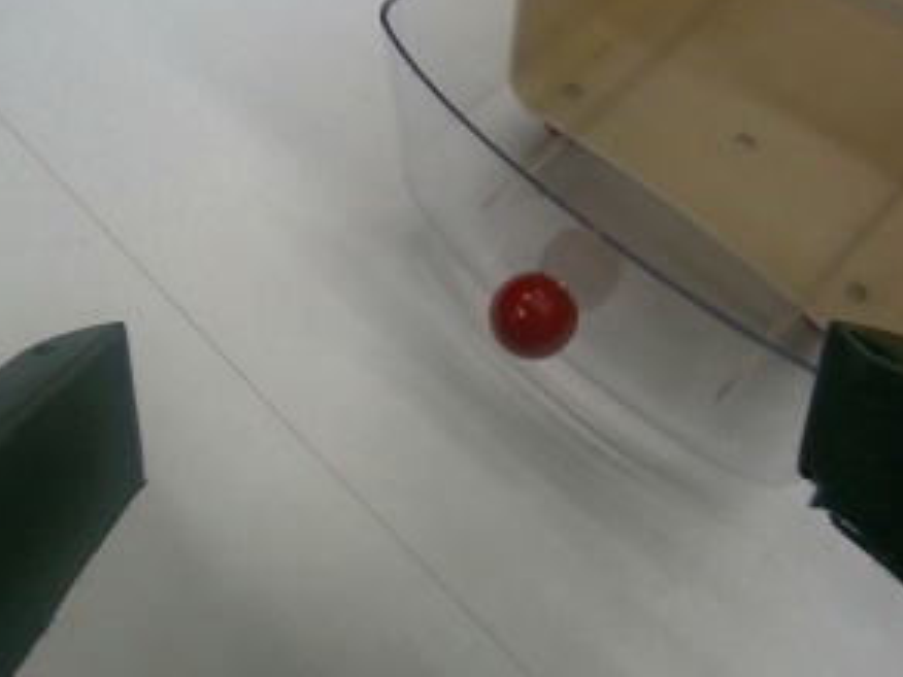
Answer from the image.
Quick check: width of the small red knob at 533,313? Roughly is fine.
About 2 cm.
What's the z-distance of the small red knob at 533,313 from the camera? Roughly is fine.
It's roughly 13 cm from the lens.
